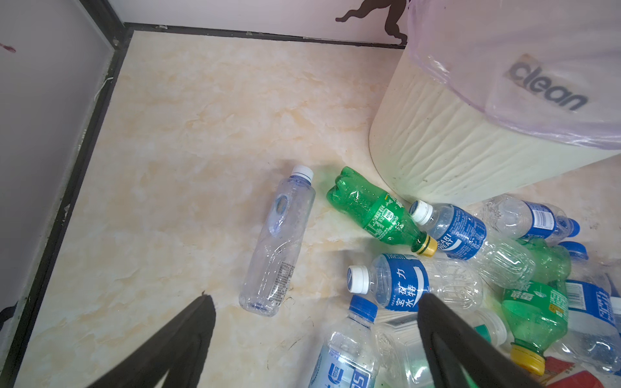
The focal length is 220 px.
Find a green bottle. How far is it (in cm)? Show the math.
Pixel: (380, 214)
Edge pixels: (335, 181), (433, 253)
Size in pixels = √((433 - 335)² + (253 - 181)²) = 122 px
Physical size ≈ 16.0 cm
Distance = focal length · physical size / size in pixels = 220 · 16.0 / 122 = 28.9 cm
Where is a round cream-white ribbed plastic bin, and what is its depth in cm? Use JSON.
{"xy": [445, 156], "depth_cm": 24.5}
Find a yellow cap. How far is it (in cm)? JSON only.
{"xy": [527, 359], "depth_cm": 26.4}
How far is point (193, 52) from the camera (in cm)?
42.1
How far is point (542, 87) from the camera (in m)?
0.149
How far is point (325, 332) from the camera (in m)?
0.276
